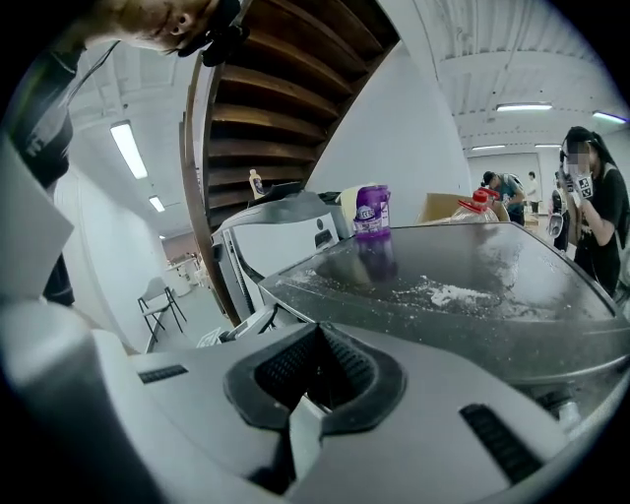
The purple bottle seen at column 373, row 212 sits 18.3 in from the camera.
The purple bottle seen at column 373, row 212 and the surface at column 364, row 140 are 49.1 in apart.
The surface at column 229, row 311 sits 56.0 in from the camera.
